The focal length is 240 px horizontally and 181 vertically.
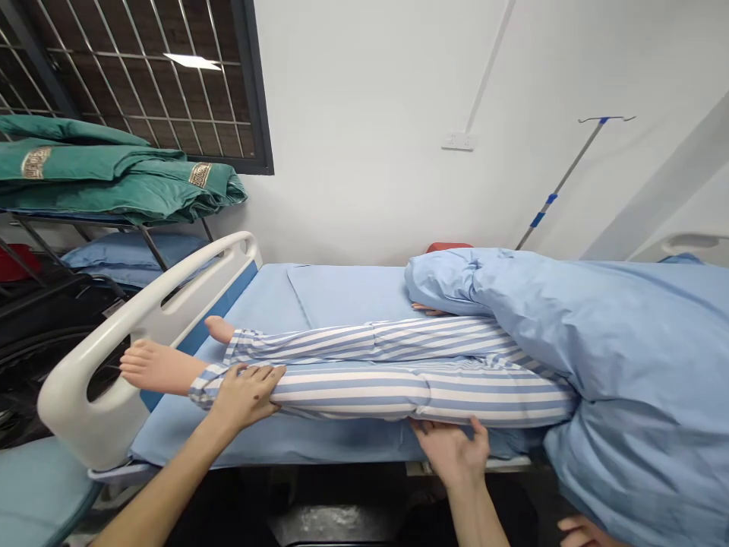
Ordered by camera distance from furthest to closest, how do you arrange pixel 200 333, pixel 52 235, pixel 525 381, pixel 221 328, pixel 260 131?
pixel 52 235 → pixel 260 131 → pixel 200 333 → pixel 221 328 → pixel 525 381

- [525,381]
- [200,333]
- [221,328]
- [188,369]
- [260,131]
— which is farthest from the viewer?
[260,131]

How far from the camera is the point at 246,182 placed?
1306 mm

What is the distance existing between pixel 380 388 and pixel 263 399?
0.18 m

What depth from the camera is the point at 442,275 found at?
0.78 meters

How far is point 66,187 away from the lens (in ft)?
2.79

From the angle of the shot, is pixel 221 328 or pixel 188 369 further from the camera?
pixel 221 328

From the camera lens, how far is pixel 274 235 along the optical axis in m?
1.45

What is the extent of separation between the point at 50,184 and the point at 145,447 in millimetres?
1281

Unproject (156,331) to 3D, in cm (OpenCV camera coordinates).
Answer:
(-43.8, 16.1, 47.6)

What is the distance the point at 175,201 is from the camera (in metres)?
0.89

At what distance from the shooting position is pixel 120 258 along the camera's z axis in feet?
3.83

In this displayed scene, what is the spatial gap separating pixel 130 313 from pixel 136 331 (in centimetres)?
5.5

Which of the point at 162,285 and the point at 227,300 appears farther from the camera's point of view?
the point at 227,300

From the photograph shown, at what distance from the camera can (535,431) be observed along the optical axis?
1.671 ft

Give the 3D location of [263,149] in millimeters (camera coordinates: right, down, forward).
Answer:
(-515, -832, 1181)

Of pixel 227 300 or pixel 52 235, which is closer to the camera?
pixel 227 300

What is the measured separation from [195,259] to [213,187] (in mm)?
656

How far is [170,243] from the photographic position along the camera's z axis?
1352 millimetres

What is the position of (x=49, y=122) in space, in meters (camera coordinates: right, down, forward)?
(-1.056, -0.666, 0.745)

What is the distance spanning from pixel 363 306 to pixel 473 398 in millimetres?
532

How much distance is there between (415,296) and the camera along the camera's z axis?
92.0 cm

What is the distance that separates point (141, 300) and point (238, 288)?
421mm
